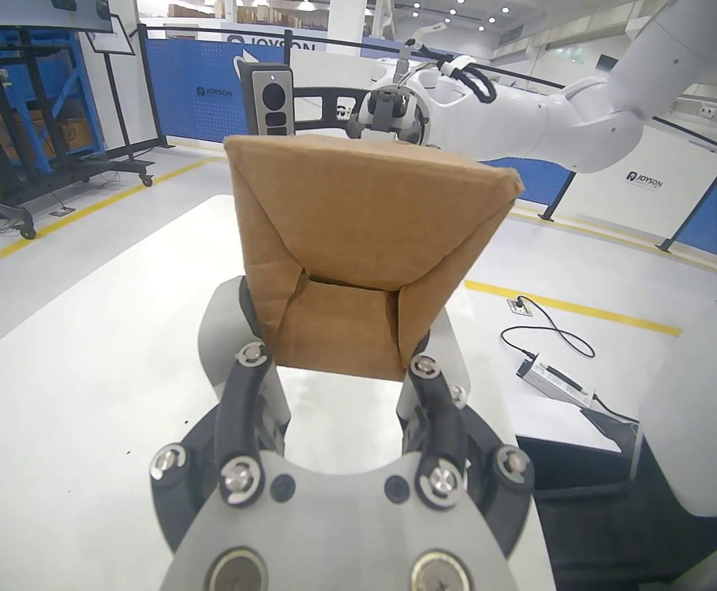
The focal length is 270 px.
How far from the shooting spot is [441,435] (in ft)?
0.228

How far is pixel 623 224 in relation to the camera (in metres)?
2.716

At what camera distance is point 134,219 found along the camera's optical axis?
167.9 cm

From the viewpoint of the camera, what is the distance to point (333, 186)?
0.073 metres

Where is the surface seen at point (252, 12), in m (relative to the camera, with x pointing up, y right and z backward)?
(4.068, -1.263, -3.466)

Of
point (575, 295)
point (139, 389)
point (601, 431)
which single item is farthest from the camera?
point (575, 295)

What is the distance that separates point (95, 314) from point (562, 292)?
2.235 meters

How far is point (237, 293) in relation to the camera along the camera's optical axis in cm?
10.6

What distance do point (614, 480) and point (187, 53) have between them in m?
3.954

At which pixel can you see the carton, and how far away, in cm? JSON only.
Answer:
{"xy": [359, 223], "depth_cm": 7.9}

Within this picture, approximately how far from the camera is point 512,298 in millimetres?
1583

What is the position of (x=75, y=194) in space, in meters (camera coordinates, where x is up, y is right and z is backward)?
(0.790, -1.989, -1.853)

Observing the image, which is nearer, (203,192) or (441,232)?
(441,232)

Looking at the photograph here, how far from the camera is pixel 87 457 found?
20.9cm

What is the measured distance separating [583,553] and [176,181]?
9.963 ft

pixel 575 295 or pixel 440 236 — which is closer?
pixel 440 236

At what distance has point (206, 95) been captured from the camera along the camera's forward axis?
8.591 feet

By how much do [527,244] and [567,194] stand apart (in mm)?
1162
